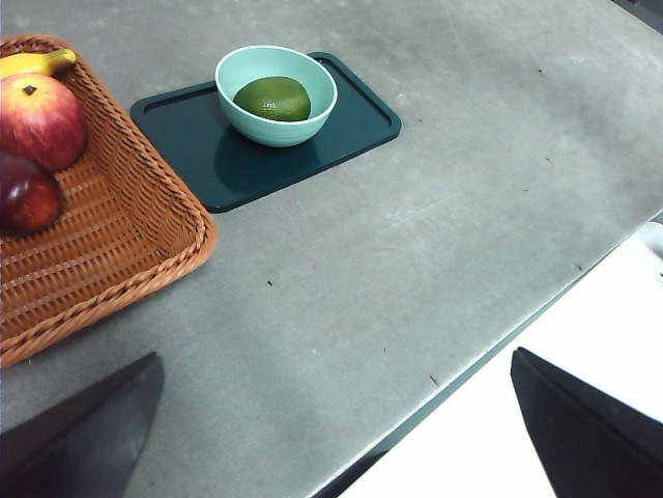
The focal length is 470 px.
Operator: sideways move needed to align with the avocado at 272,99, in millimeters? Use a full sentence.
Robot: To line the gripper up with the avocado at 272,99, it needs to move 68 mm to the left.
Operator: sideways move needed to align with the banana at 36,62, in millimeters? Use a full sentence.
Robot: To line the gripper up with the banana at 36,62, it needs to move 257 mm to the left.
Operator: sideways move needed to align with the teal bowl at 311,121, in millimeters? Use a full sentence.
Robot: To line the gripper up with the teal bowl at 311,121, it needs to move 28 mm to the left.
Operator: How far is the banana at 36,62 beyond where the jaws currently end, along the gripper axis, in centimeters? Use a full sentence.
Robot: The axial distance from the jaws to the banana at 36,62 is 32.4 cm.
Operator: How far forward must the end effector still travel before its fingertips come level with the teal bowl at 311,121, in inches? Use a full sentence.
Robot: The gripper's remaining advance to be level with the teal bowl at 311,121 is 14.4 in.
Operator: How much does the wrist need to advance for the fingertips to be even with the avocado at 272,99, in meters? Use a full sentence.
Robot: Moving straight along its axis, the tool tip reaches the level of the avocado at 272,99 after 0.392 m.
